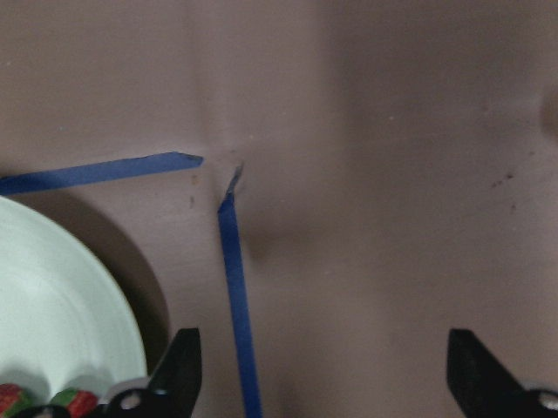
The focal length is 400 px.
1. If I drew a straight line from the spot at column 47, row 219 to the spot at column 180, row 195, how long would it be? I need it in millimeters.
63
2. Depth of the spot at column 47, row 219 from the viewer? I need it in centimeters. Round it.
19
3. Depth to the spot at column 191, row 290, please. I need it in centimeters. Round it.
22
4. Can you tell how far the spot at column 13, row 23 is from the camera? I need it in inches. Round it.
8
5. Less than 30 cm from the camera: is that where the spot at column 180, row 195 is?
Yes.
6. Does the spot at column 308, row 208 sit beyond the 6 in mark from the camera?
Yes.
